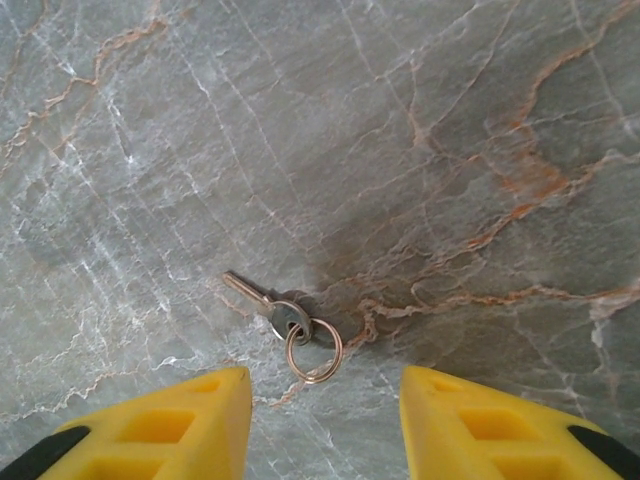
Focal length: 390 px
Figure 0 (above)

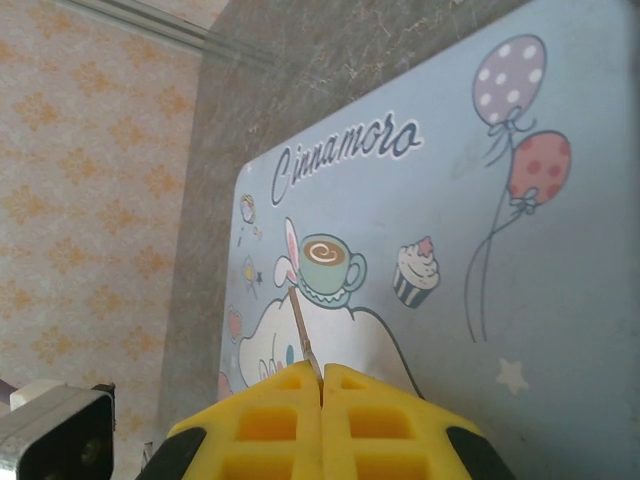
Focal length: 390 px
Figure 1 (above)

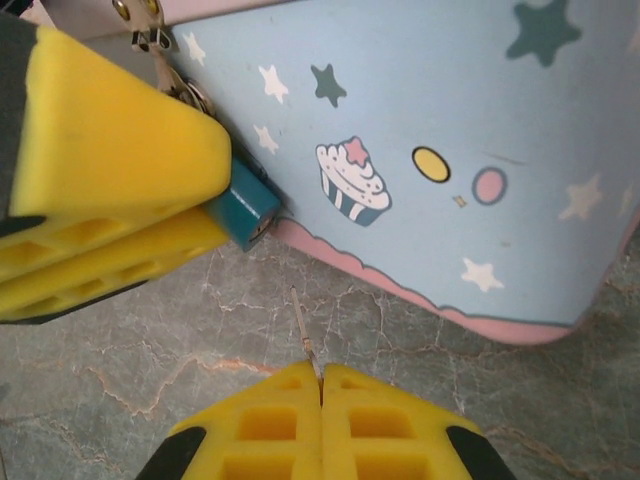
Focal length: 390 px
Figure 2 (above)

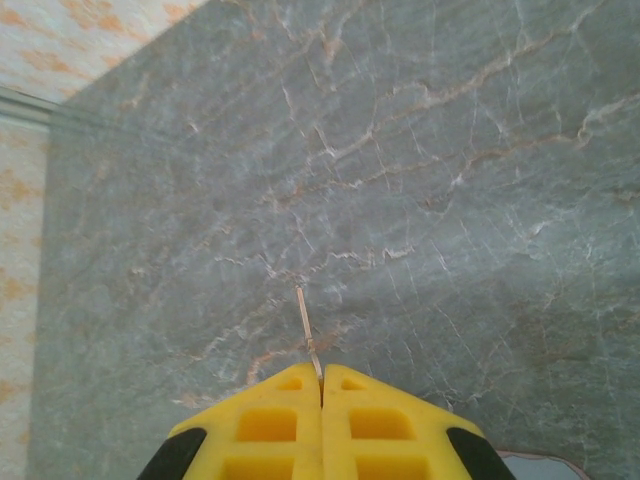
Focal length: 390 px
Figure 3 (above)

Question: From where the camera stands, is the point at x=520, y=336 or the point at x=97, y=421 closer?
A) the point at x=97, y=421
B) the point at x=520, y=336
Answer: B

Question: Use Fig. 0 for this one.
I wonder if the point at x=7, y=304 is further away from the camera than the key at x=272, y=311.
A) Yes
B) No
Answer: A

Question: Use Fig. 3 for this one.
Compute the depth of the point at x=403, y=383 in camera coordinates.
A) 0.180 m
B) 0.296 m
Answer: A

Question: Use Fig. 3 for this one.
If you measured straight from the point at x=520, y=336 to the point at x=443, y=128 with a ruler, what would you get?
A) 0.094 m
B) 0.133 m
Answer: A

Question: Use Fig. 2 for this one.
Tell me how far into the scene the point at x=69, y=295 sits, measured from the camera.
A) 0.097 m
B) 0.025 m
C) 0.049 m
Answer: A

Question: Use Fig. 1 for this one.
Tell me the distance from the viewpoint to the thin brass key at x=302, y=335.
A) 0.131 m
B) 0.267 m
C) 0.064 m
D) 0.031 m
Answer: A

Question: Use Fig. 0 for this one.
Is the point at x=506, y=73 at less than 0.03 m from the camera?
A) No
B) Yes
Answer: A

